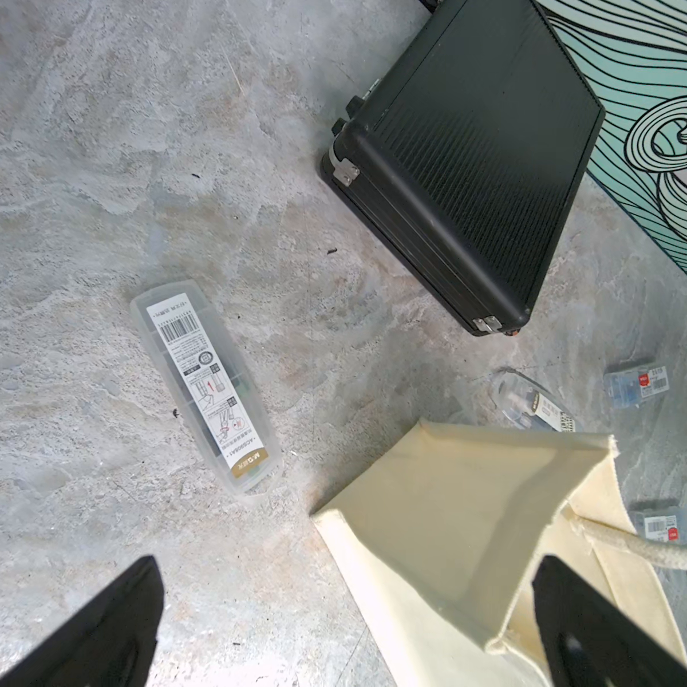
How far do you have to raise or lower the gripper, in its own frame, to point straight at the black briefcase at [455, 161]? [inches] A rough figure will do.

The gripper should go 3 in up.

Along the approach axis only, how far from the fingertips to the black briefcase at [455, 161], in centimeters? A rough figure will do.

28 cm.

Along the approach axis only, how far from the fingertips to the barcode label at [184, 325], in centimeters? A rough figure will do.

16 cm.

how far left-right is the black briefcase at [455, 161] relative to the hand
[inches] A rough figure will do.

I'd say 3 in to the right.

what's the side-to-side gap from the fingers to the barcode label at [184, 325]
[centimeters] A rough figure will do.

Just about 10 cm to the left.

